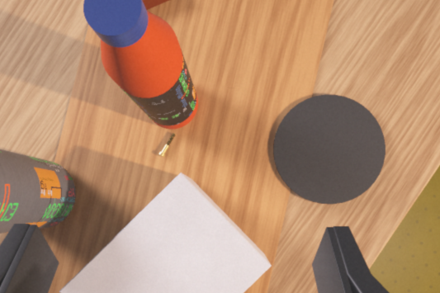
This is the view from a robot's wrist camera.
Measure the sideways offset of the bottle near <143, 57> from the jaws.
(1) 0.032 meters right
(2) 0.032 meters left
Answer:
(2)
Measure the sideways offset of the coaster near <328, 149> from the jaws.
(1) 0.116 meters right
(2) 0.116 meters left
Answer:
(1)
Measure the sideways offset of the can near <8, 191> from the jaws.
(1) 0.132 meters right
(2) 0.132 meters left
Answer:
(2)
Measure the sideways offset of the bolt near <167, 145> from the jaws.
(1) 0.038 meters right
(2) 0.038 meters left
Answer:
(2)
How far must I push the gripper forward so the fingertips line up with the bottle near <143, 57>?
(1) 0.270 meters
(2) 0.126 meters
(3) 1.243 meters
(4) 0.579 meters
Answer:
(2)
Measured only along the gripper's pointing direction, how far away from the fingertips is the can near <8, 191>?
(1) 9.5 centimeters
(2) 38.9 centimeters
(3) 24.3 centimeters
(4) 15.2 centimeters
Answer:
(1)
